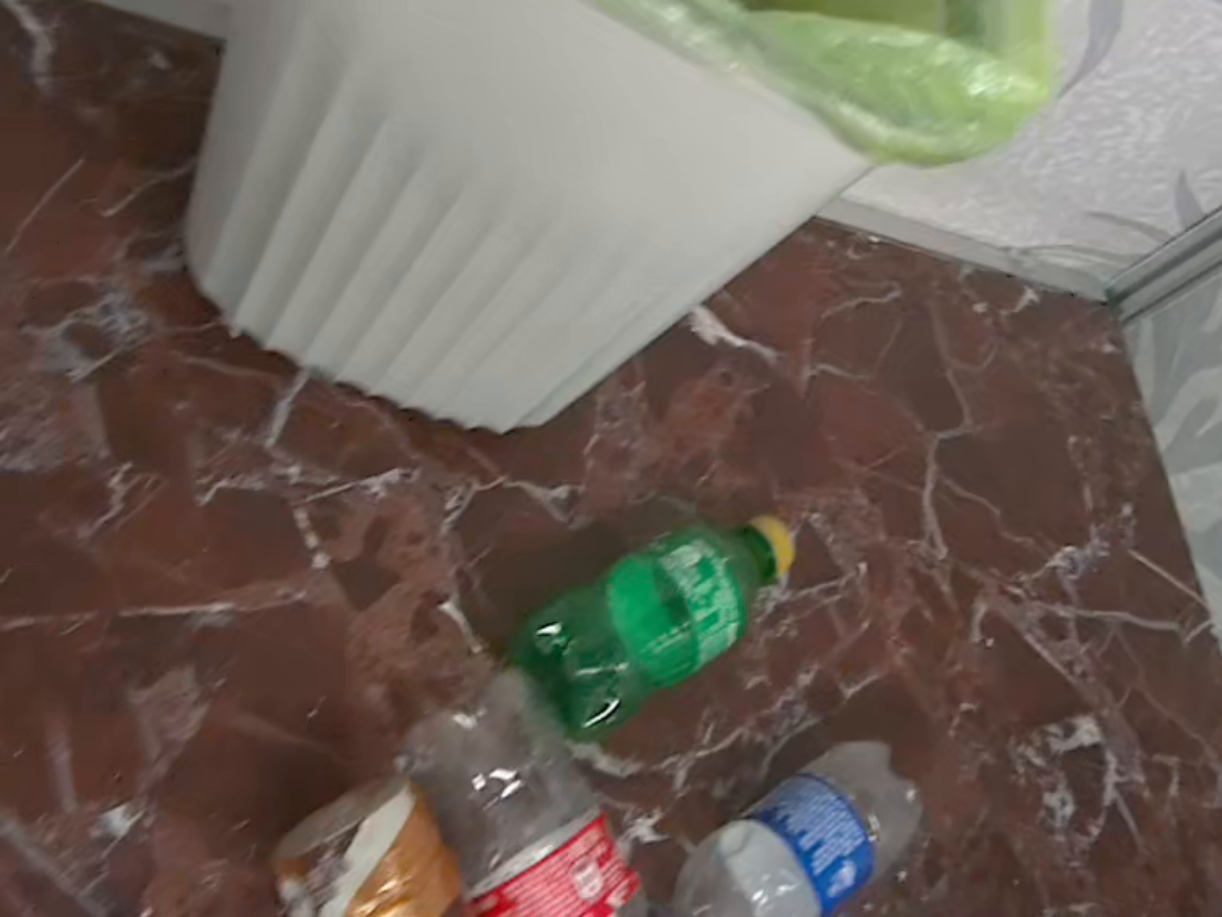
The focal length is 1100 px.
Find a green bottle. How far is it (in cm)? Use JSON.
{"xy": [633, 630], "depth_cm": 49.2}
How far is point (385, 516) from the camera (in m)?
0.51
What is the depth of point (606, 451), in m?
0.60
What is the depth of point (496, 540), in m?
0.54
